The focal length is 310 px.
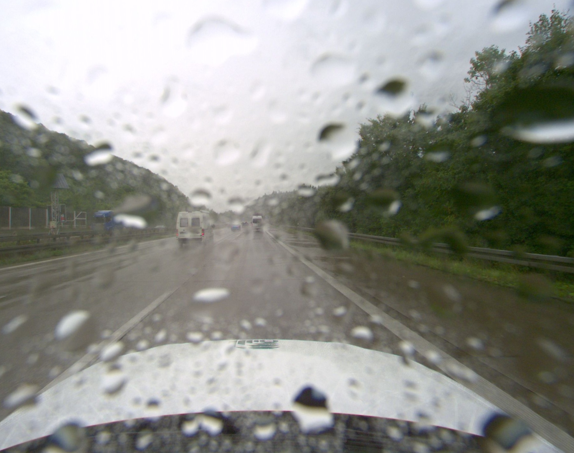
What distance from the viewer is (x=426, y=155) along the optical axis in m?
21.2

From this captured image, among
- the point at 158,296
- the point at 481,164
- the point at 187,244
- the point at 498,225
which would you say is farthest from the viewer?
the point at 187,244

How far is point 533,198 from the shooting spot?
1215 cm

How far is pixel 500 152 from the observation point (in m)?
15.5

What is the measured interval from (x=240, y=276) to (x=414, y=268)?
630 cm

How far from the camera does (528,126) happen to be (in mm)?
12072

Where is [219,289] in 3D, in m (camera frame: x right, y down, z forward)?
(-1.68, 1.51, 7.38)

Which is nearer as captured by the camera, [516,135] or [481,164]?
[516,135]

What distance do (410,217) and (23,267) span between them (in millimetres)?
20381

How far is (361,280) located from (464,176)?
31.1ft

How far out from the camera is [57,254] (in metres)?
14.9

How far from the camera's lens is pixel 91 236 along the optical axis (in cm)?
2008

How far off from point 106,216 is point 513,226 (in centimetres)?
5082

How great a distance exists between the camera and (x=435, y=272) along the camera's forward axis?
33.7 ft

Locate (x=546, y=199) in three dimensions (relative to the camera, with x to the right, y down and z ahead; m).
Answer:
(8.50, -0.90, 11.52)

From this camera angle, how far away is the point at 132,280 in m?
8.33

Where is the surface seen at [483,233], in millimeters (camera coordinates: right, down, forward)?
(7906, 279, 13873)

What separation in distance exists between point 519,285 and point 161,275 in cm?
908

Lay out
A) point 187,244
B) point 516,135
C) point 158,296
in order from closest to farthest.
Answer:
point 158,296 < point 516,135 < point 187,244

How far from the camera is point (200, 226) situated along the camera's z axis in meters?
19.6

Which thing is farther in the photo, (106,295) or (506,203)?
(506,203)

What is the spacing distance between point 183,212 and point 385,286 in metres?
15.1

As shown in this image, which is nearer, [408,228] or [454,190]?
[454,190]
